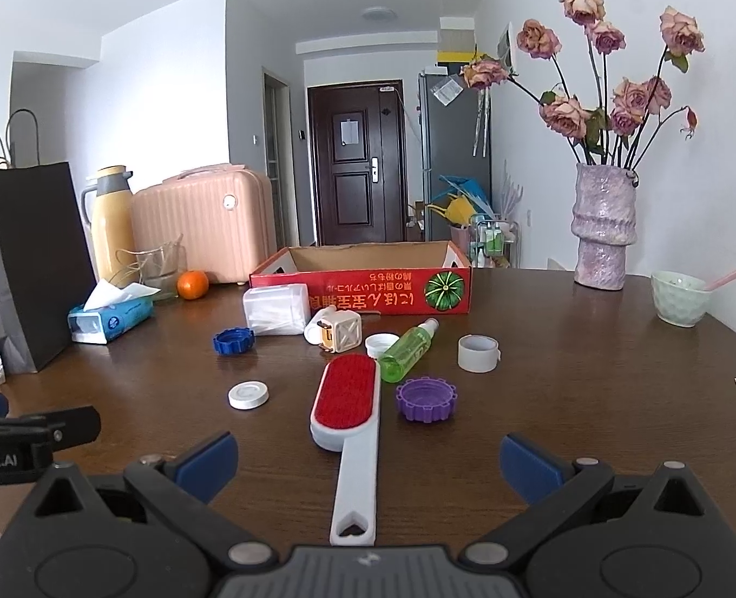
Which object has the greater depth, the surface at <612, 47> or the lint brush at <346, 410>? In this photo, of the surface at <612, 47> and the lint brush at <346, 410>, the more distant one is the surface at <612, 47>.
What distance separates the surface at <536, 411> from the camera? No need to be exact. Seen from the camera, the surface at <536, 411> lies at a depth of 336 mm.
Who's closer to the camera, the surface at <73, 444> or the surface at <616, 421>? Of the surface at <73, 444> and the surface at <616, 421>, the camera is closer to the surface at <73, 444>.
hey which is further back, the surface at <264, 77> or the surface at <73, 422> Given the surface at <264, 77> and the surface at <73, 422>, the farther one from the lens is the surface at <264, 77>.
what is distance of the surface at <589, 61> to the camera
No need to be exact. Along the camera's viewing axis, the surface at <589, 61> is 1018 mm out.
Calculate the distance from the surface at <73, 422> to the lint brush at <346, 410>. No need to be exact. Measured point to point, the surface at <73, 422> and the lint brush at <346, 410> are 207 mm apart.
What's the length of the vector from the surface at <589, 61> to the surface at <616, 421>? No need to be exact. The Euclidean distance from the surface at <589, 61> to the surface at <616, 421> measures 1262 mm.
